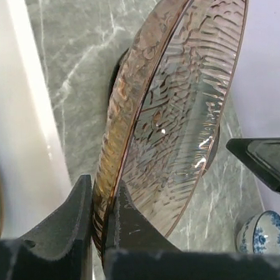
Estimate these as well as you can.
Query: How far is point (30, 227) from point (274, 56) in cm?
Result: 56.4 centimetres.
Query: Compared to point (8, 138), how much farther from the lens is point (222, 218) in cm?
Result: 33.9 centimetres.
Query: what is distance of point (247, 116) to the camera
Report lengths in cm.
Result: 70.9 centimetres.
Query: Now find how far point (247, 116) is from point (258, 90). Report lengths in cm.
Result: 6.0 centimetres.
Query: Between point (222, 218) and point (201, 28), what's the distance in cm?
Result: 48.0 centimetres.
